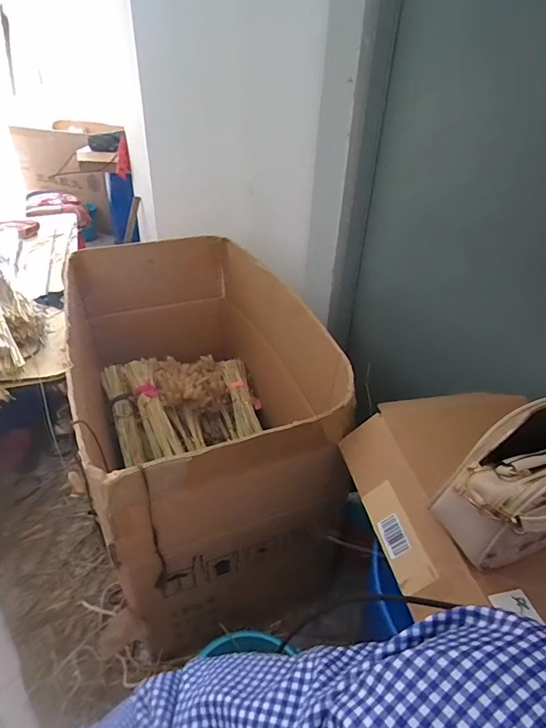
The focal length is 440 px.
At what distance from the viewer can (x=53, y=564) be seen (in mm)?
1009

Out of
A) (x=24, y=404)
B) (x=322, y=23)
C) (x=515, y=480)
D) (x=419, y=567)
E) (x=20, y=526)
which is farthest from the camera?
(x=24, y=404)

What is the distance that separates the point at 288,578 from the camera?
37.30 inches

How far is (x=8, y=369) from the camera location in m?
0.767

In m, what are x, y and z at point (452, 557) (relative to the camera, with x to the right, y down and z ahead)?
(0.201, 0.217, 0.495)

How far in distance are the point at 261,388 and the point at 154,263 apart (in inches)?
17.77

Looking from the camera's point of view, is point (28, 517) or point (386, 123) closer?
point (386, 123)

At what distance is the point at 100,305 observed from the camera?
1.207 meters

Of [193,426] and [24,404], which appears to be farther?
[24,404]

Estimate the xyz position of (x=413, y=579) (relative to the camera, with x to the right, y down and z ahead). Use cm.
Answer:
(16.6, 25.4, 52.1)

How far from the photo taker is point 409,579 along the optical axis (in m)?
0.525

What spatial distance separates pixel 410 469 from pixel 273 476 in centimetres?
20.5

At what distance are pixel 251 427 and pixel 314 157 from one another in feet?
2.207

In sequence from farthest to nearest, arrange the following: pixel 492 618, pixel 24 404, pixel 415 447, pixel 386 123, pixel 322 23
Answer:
pixel 24 404
pixel 386 123
pixel 322 23
pixel 415 447
pixel 492 618

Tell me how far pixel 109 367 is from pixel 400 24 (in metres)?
1.044

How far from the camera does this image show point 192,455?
1.920 ft

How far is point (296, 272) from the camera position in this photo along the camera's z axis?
1246 millimetres

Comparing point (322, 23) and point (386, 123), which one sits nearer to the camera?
point (322, 23)

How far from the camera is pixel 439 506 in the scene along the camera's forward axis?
484 mm

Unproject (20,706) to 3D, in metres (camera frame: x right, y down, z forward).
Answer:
(-0.469, 0.637, 0.822)

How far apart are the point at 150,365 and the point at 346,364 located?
622mm

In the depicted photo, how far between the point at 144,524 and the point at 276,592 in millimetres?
477

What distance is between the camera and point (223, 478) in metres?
0.643
